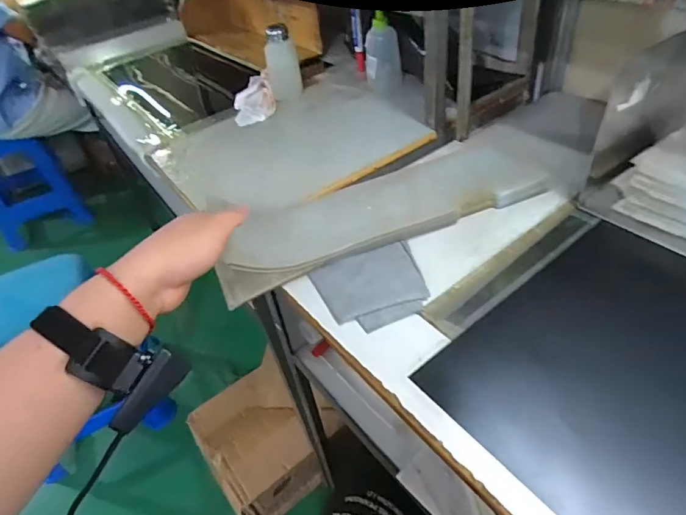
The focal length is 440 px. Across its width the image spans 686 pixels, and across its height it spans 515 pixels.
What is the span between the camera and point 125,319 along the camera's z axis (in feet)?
1.09

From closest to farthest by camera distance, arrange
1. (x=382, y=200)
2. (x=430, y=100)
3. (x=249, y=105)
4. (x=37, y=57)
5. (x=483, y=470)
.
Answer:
(x=483, y=470) → (x=382, y=200) → (x=430, y=100) → (x=249, y=105) → (x=37, y=57)

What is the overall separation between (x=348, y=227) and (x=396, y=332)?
151 millimetres

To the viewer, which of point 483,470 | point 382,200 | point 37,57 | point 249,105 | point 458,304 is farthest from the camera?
point 37,57

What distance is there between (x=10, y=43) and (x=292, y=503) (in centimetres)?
203.9

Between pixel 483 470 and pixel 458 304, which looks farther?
pixel 458 304

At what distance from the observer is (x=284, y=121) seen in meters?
0.85

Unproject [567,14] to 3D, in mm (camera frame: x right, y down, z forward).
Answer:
(360, -389, 704)

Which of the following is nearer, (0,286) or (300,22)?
(0,286)

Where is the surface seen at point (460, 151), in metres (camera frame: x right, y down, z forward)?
(0.173, -0.156, 0.645)

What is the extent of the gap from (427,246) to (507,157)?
0.21 metres

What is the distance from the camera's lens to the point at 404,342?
413 millimetres

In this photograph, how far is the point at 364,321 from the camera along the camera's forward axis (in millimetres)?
431

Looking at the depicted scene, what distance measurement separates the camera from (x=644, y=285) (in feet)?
1.45

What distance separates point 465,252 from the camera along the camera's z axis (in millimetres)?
506

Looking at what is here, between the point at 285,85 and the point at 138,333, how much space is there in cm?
65.1

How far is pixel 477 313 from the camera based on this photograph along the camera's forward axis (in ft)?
1.41

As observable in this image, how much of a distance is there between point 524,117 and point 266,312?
54.8 cm

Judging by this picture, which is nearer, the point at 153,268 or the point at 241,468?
the point at 153,268

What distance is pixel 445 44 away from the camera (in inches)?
24.46

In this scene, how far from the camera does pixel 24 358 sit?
0.29m

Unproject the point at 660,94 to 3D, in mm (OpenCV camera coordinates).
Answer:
(402, -207, 557)

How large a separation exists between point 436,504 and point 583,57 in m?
0.71
